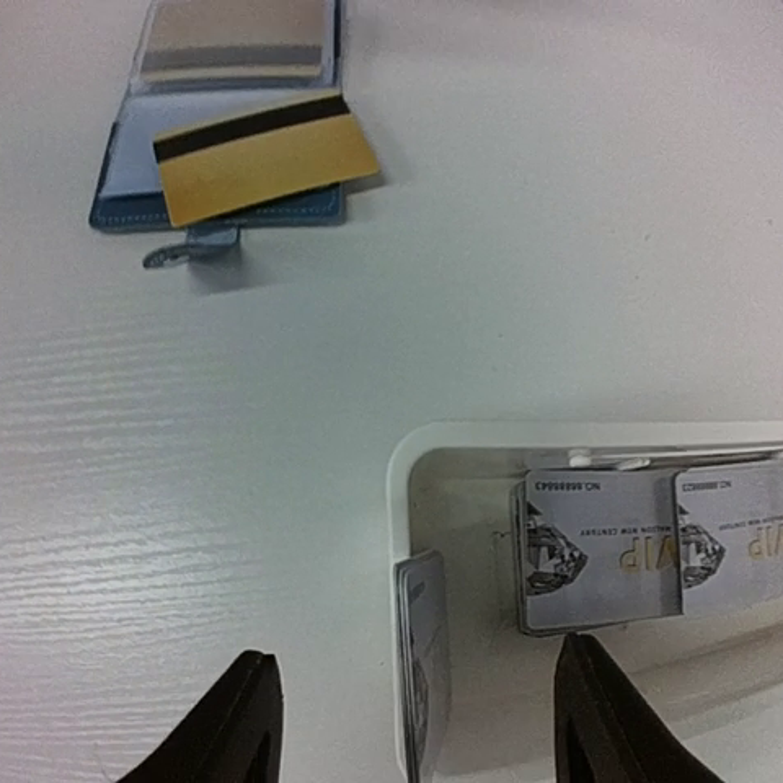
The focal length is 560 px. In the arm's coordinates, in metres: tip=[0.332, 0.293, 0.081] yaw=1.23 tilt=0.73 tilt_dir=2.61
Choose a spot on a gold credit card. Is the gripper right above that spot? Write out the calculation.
Gold credit card: at (221, 167)
Going straight down, the gripper lands at: (359, 612)
Error right in the image: about -0.058 m
Error up in the image: about 0.166 m
Image right, in the arm's axes = (cos(yaw), sin(yaw)) = (cos(1.23), sin(1.23)) = (0.334, 0.942)
Image up, in the arm's axes = (-sin(yaw), cos(yaw)) = (-0.942, 0.334)
Move = error right * image right + error up * image up = -0.058 * (0.334, 0.942) + 0.166 * (-0.942, 0.334) = (-0.176, 0.001) m
Target = tip + move = (0.332, 0.293) + (-0.176, 0.001) = (0.156, 0.294) m
Length of the move = sqrt((-0.176)^2 + 0.001^2) = 0.176 m
Lined up (within 0.02 m)? 0.176 >= 0.02, so no
